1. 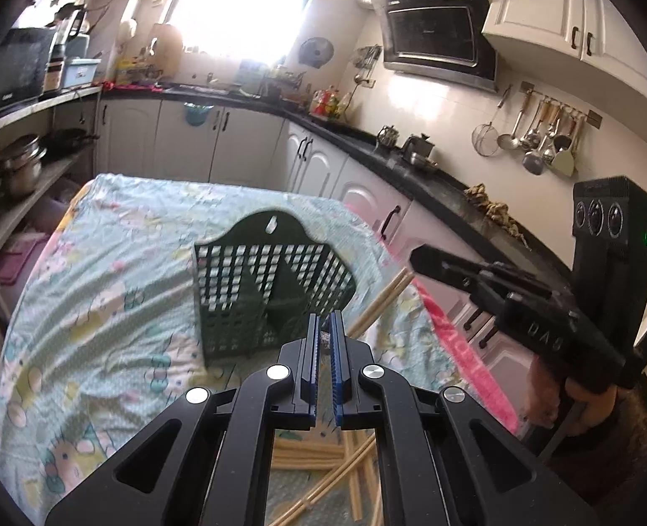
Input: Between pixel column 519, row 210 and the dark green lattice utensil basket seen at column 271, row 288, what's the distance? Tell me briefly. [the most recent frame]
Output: Straight line: 1.086 meters.
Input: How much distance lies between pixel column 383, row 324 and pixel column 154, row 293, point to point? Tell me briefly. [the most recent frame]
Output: I'd say 0.366 meters.
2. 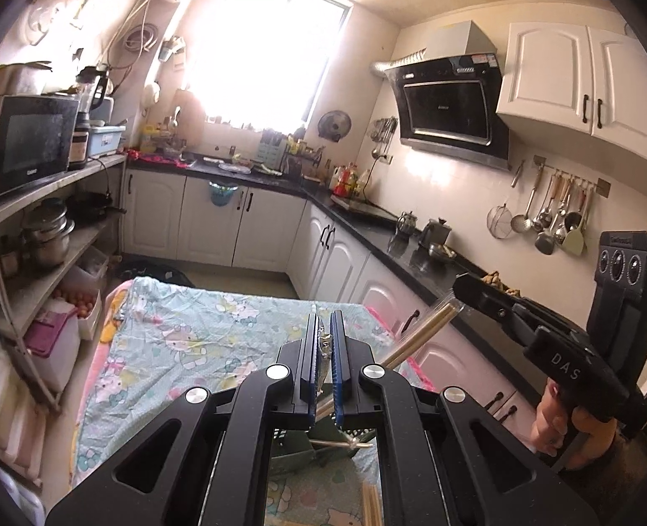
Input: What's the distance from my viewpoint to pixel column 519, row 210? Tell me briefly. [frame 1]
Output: Roughly 0.864 meters.
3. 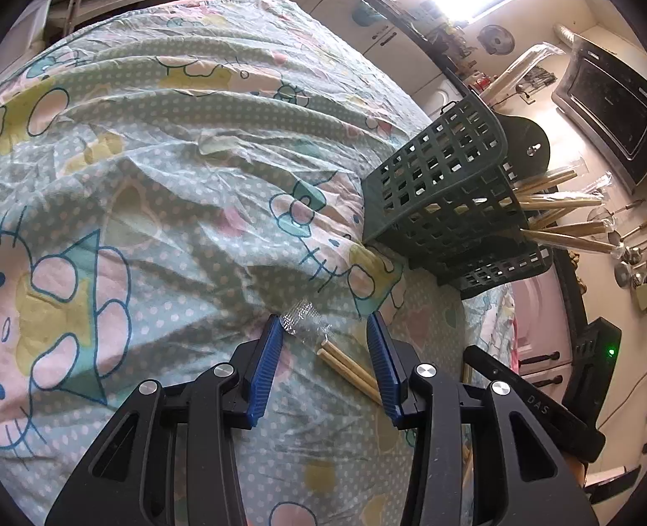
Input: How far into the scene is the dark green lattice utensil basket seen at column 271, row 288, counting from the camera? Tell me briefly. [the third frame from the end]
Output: I'd estimate 0.337 meters.
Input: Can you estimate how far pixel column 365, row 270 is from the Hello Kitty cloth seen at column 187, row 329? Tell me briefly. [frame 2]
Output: It's about 0.773 meters.
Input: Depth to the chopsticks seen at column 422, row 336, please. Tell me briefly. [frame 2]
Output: 0.160 meters from the camera.
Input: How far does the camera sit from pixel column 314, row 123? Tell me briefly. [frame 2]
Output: 2.020 meters, roughly.
